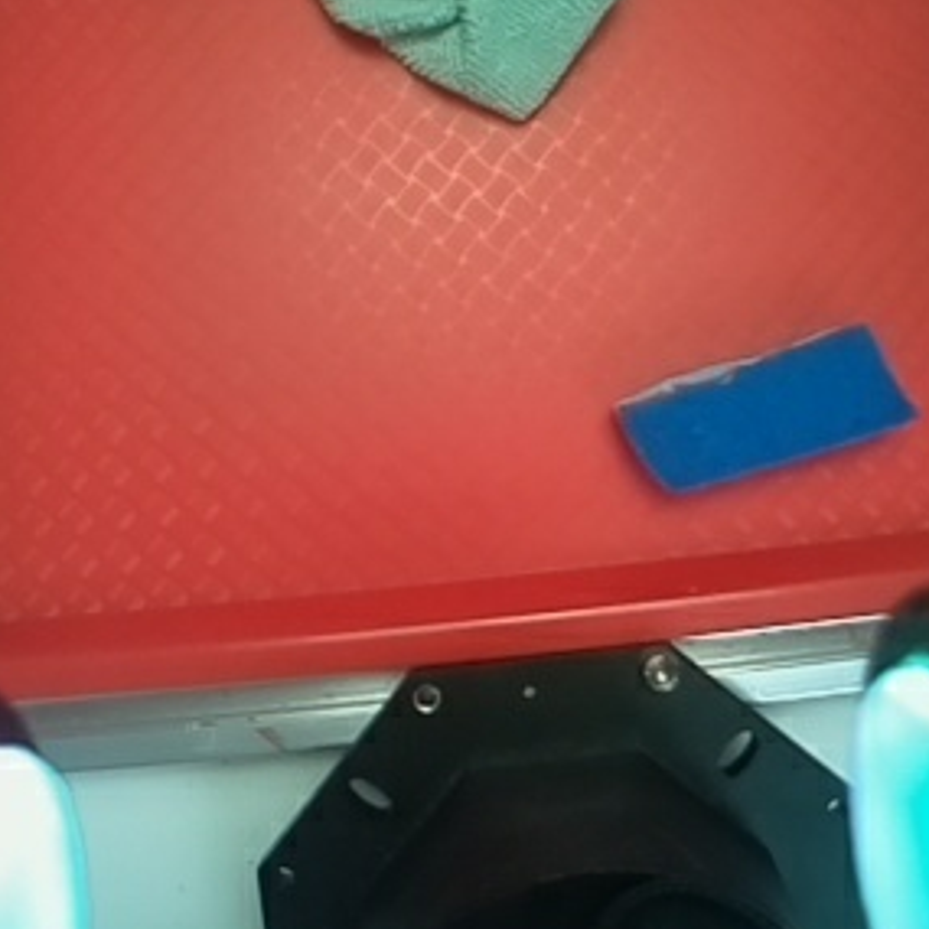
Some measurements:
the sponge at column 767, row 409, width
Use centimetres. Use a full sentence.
From the image, the width of the sponge at column 767, row 409 is estimated at 2.8 cm.
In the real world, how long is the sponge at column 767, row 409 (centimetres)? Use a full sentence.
At full length, the sponge at column 767, row 409 measures close to 6.8 cm.
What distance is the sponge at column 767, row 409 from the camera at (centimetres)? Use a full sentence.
The camera is separated from the sponge at column 767, row 409 by 26.2 cm.
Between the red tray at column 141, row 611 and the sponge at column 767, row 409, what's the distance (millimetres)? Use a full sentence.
The real-world distance between the red tray at column 141, row 611 and the sponge at column 767, row 409 is approximately 167 mm.
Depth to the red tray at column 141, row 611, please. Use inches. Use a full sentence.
The red tray at column 141, row 611 is at a depth of 10.9 in.
